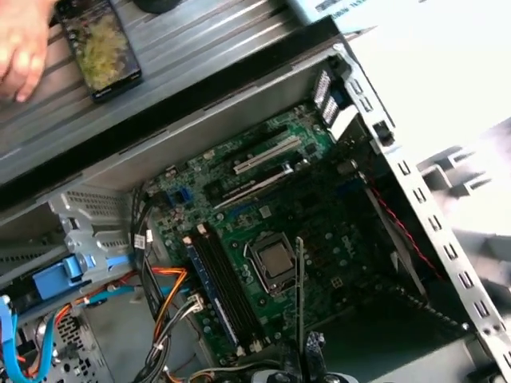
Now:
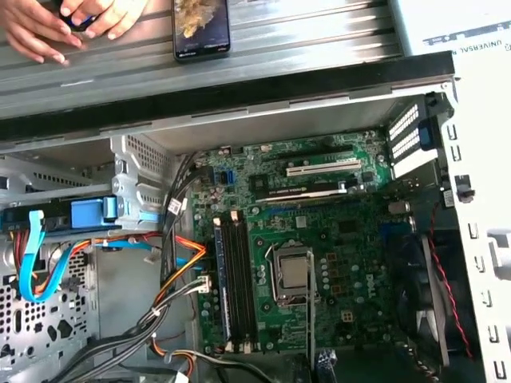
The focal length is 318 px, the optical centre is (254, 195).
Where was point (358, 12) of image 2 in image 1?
[248, 0]
